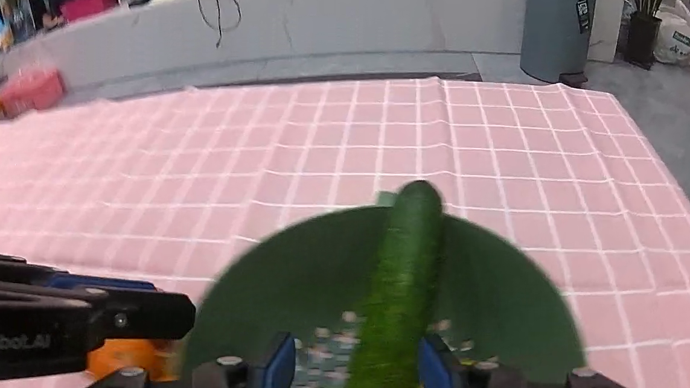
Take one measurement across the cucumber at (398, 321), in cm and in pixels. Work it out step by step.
True size ~ 3.4 cm
Endpoints: (362, 314), (427, 327)
Size in pixels = sqrt((427 - 362)**2 + (327 - 314)**2) = 66 px
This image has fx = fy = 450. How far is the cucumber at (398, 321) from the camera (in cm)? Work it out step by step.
Depth = focal length * true size / size in pixels = 450 * 3.4 / 66 = 23.2 cm
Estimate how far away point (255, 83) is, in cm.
155.4
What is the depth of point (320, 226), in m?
0.266
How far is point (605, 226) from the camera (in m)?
0.356
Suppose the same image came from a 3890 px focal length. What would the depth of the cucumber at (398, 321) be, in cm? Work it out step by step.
Depth = focal length * true size / size in pixels = 3890 * 3.4 / 66 = 200.4 cm
